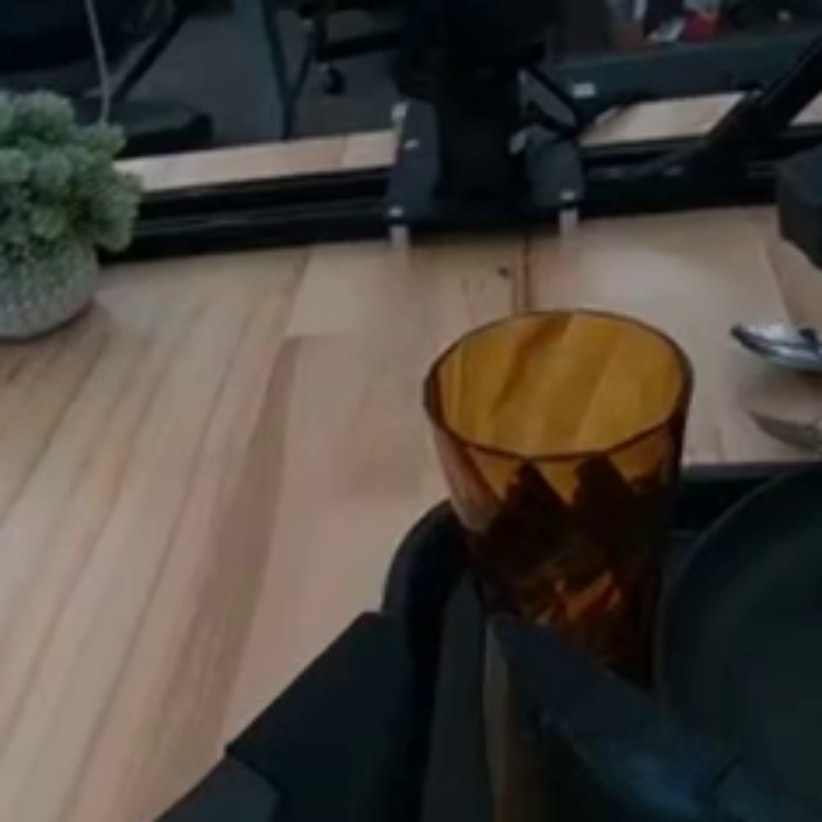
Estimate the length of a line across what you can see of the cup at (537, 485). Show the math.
Real span: about 7.5 cm
Endpoints: (444, 472), (665, 504)
Apparent span = sqrt((665 - 444)^2 + (504 - 472)^2) = 223 px
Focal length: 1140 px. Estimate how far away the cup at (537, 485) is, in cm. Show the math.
Depth = focal length * real span / apparent span = 1140 * 7.5 / 223 = 38.3 cm
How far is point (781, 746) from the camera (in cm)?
38.2
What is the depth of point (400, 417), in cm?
59.3
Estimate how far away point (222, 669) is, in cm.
46.9
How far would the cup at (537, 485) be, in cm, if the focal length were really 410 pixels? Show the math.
Depth = focal length * real span / apparent span = 410 * 7.5 / 223 = 13.8 cm
